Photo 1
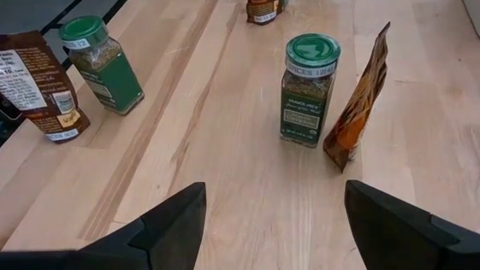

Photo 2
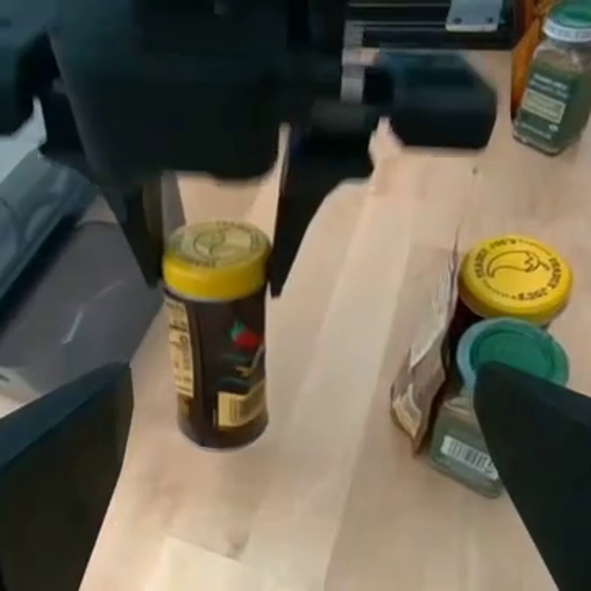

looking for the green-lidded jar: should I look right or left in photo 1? left
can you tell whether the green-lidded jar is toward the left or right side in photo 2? right
